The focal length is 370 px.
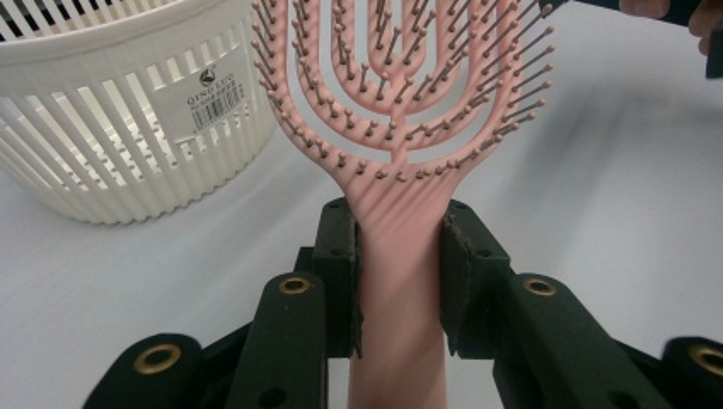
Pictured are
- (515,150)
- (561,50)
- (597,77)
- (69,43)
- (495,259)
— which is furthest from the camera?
(561,50)

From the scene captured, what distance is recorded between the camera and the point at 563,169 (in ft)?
0.775

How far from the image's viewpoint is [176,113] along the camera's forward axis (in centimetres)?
16.1

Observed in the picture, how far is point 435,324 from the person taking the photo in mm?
88

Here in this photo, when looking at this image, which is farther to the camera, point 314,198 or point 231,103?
point 314,198

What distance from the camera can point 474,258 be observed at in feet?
0.238

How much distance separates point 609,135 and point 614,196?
62 mm

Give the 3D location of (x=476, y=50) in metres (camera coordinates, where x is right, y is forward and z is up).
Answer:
(0.026, 0.080, 0.034)

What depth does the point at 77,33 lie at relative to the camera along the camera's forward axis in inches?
4.72

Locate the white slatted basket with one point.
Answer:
(120, 111)

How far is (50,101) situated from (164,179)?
56 mm

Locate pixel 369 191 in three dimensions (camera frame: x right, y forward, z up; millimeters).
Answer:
(2, 85, 3)

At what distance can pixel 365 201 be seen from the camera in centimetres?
8.6

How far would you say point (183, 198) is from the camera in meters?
0.195

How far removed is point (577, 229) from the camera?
206 millimetres

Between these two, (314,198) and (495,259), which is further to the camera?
(314,198)

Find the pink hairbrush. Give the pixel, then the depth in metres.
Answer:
(401,94), 0.080 metres

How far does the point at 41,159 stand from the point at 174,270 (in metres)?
0.072

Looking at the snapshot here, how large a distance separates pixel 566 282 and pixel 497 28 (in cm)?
14.9
